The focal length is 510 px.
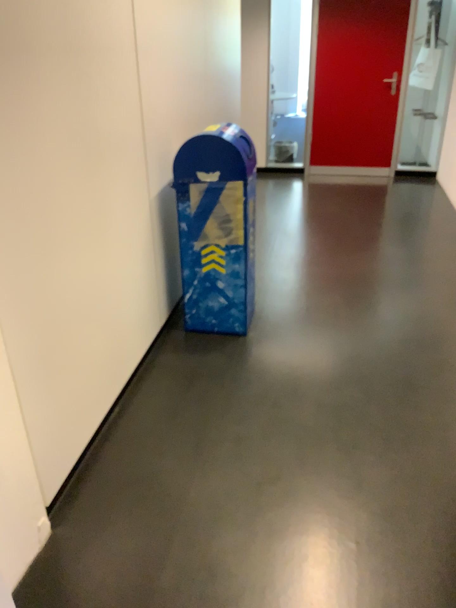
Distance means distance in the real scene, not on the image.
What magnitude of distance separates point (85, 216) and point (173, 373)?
3.39ft

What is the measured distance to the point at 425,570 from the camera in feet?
5.27

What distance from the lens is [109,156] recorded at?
1.99m

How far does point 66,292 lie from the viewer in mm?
1738

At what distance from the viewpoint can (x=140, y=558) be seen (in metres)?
1.64

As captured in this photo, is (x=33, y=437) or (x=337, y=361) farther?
(x=337, y=361)

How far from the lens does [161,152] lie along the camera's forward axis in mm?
2613

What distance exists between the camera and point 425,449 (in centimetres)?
207

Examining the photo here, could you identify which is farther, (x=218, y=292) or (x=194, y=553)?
(x=218, y=292)

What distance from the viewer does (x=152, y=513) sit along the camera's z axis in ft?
5.91

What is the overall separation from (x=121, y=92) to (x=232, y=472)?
61.6 inches

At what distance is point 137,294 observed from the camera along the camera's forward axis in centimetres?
241

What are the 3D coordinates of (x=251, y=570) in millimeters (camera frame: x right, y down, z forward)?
(77, 854, 1604)

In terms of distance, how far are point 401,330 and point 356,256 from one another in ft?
3.63

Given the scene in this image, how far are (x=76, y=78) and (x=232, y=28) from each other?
278 centimetres

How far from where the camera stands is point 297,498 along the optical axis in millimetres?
1851

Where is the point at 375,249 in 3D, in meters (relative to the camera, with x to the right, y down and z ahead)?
(1.16, -0.38, 4.01)

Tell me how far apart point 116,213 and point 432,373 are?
169 centimetres

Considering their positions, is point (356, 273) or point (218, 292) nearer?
point (218, 292)

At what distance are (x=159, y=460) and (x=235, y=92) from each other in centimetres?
328

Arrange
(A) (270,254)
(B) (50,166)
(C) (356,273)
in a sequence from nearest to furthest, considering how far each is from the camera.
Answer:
1. (B) (50,166)
2. (C) (356,273)
3. (A) (270,254)

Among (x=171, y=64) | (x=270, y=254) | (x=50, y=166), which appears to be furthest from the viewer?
(x=270, y=254)

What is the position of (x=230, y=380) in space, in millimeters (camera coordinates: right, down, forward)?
(16, 406, 2518)
